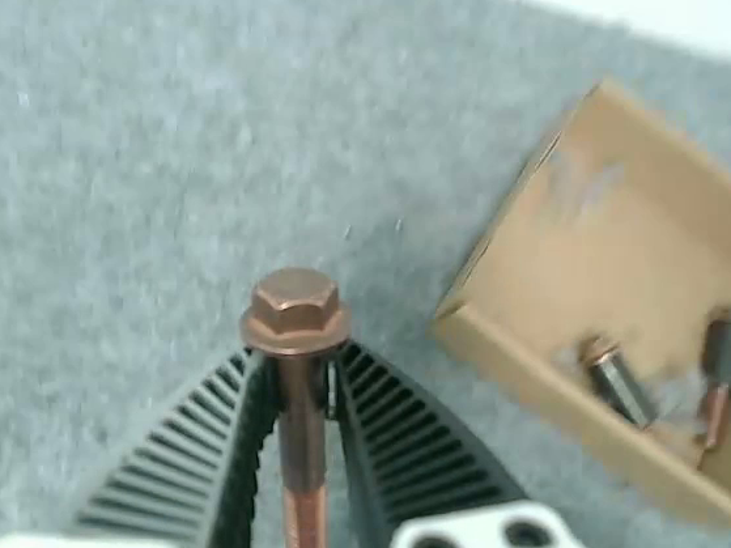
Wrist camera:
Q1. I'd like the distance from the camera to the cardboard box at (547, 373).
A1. I'd say 23.8 centimetres.

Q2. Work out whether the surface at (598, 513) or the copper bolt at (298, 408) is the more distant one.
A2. Farther: the surface at (598, 513)

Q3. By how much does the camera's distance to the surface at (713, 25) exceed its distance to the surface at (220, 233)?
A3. 13.5 centimetres, approximately.

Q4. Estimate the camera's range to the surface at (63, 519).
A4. Depth: 7.6 centimetres.

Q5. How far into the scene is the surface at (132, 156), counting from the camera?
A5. 25.2 centimetres from the camera.

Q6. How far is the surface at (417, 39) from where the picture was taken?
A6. Roughly 31.6 centimetres.

